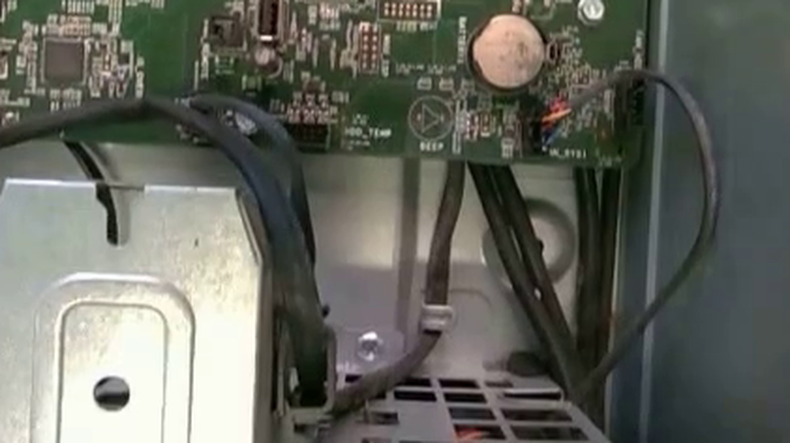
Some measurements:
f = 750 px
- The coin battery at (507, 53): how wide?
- 2.2 centimeters.
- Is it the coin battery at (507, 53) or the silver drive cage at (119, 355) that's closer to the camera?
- The silver drive cage.
